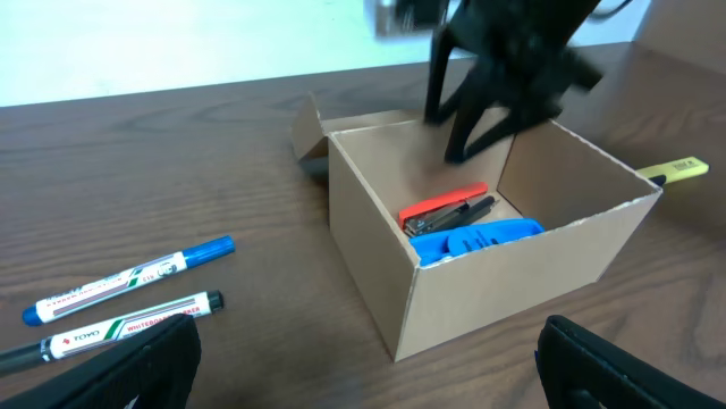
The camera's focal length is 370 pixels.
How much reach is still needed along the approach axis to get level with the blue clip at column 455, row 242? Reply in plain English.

The along-axis distance from the fingertips to the blue clip at column 455, row 242 works out to 17.6 centimeters.

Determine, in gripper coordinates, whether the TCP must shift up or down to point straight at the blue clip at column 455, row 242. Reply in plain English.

To aim directly at the blue clip at column 455, row 242, the end effector must shift, in its own frame, down.

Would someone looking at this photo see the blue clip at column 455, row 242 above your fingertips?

Yes.

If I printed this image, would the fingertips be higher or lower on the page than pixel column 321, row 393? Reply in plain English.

The fingertips are higher in the image.

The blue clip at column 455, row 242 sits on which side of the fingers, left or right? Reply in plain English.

To center on the blue clip at column 455, row 242, the arm must translate right.

